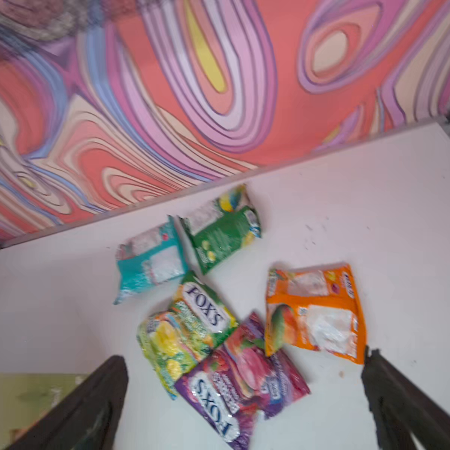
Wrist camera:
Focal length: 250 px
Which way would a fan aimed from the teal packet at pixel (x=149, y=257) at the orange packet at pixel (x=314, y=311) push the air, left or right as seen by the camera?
right

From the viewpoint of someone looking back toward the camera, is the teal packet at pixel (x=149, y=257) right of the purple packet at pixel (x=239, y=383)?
yes

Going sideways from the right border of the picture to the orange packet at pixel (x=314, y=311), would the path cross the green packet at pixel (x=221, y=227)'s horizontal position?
no

